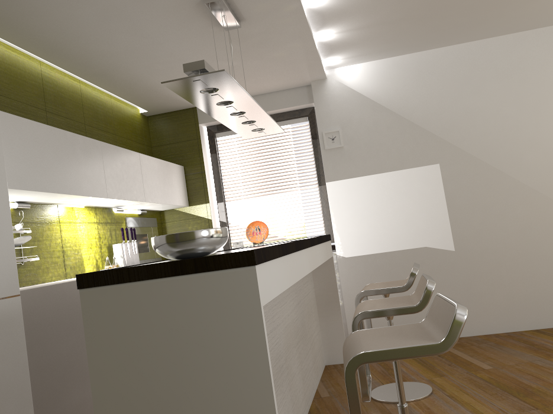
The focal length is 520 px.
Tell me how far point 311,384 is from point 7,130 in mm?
2566

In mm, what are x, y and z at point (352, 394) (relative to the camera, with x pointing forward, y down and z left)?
(1751, 628, -254)

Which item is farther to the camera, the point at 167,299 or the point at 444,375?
the point at 444,375

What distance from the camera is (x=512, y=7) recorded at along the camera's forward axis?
4273 mm

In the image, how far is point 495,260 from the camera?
192 inches

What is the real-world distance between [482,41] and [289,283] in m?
3.76

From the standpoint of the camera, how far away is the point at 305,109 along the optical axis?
217 inches

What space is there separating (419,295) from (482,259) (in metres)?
2.51

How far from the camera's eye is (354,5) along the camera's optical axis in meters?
3.80

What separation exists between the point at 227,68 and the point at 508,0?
91.2 inches

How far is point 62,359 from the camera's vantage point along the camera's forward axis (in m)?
2.86

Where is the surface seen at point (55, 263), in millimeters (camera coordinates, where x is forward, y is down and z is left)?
(3688, 398, 1550)

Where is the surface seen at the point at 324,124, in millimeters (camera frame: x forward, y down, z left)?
(5211, -822, -476)

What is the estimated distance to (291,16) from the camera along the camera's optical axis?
3627 mm

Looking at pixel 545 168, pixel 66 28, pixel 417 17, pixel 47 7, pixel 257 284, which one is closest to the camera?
pixel 257 284

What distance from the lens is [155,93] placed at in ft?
16.1

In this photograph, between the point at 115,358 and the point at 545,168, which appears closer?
the point at 115,358

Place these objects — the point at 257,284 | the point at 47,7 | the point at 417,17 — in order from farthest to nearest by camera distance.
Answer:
the point at 417,17 → the point at 47,7 → the point at 257,284

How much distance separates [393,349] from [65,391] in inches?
76.7

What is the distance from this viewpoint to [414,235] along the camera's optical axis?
5.01m

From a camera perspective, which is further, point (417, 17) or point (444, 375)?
point (417, 17)

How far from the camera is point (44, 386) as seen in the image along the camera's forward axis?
2.68m

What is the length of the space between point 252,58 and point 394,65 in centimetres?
156
